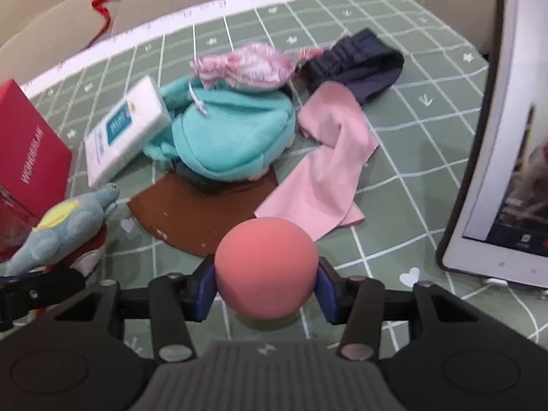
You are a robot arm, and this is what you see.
**How far off is the pink ball from whoever took this picture?**
Approximately 126 mm

**Check whether the width of the pink ball is under 30 mm. Write 1 for yes and 0 for no.**
0

**What's the camera depth reading for the dinosaur plush at [75, 221]?**
Approximately 140 mm

**How far is the pink ball at [266, 261] to the dinosaur plush at [75, 221]?**
Approximately 102 mm

